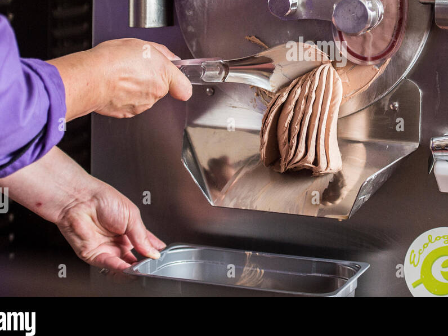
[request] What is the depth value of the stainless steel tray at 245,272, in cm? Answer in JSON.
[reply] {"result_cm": 125.7}
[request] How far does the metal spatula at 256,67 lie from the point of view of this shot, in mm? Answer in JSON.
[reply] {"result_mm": 1225}
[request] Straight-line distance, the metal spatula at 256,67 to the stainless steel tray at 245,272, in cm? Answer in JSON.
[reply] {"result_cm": 23.1}
